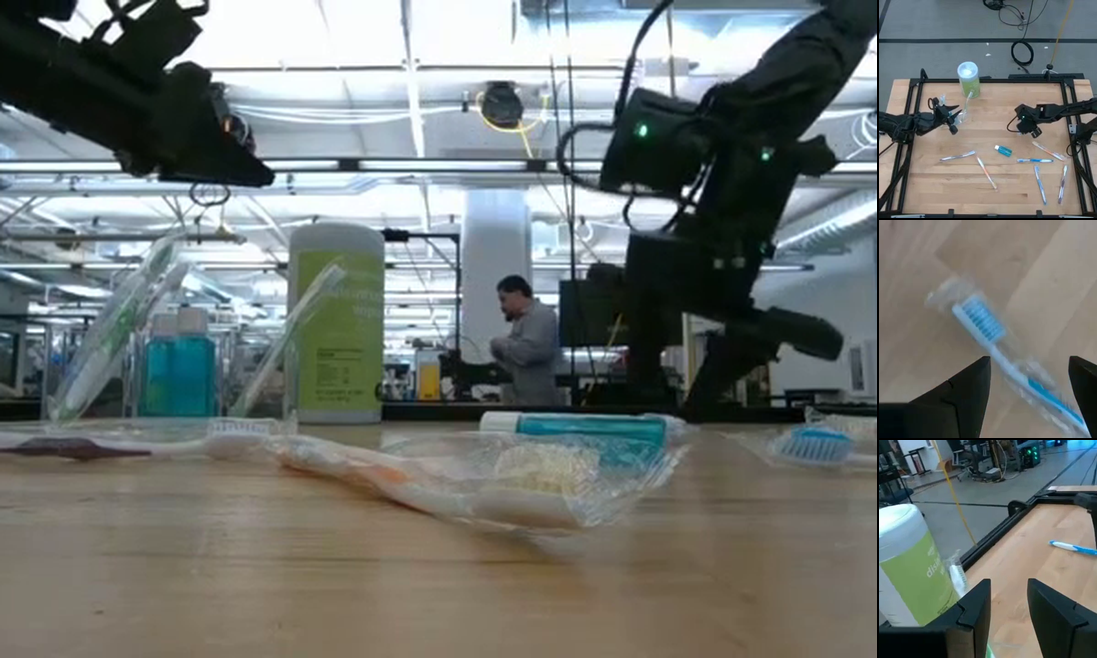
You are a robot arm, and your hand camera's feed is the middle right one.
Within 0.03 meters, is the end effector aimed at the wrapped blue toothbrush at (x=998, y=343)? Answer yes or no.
Yes
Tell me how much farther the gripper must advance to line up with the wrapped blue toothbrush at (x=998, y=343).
0.018 meters.
